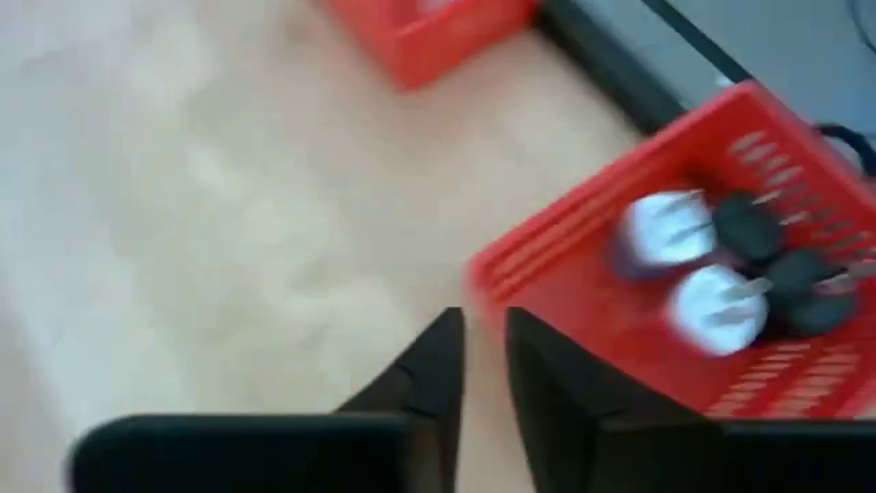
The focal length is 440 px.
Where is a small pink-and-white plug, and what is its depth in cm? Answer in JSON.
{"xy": [719, 308], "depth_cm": 16.6}
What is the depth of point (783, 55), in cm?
26.4
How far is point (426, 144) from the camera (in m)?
0.230
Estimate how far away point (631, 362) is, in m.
0.195
